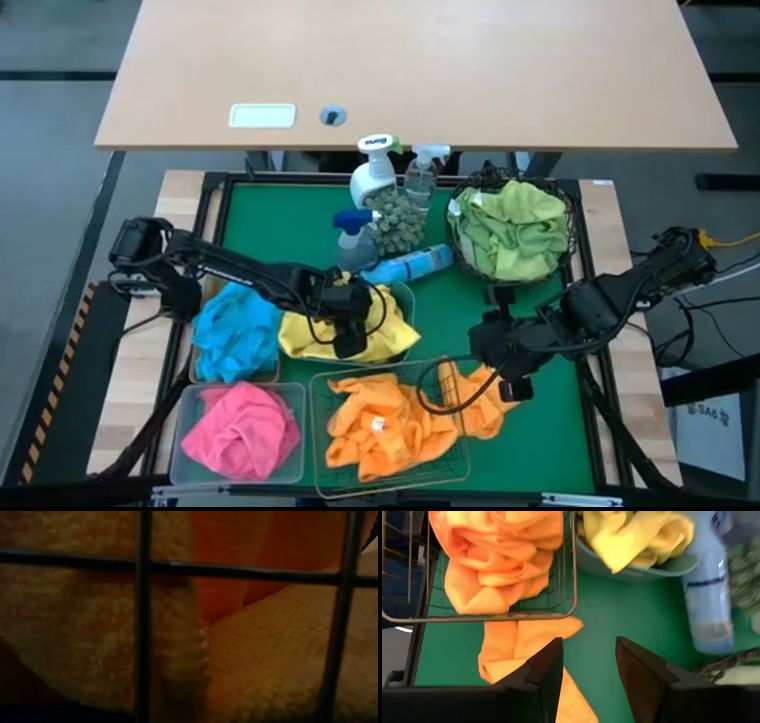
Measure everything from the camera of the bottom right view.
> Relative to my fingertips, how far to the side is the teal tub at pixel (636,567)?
0.083 m right.
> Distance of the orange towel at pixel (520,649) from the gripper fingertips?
0.228 m.
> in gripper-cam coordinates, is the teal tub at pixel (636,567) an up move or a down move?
Up.
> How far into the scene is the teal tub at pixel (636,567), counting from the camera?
0.271 m.
